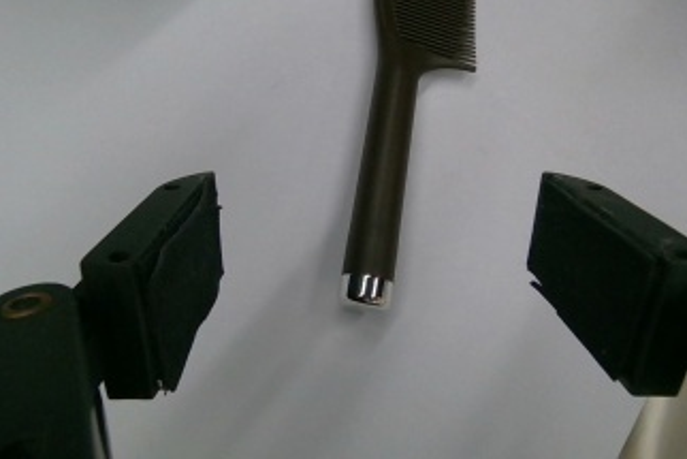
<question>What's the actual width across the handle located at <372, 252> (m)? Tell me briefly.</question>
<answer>A grasp on the handle located at <372, 252> requires a jaw opening of about 0.017m.</answer>
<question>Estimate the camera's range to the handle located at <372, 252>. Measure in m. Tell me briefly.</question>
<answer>Seen from the camera, the handle located at <372, 252> lies at a depth of 0.163m.</answer>
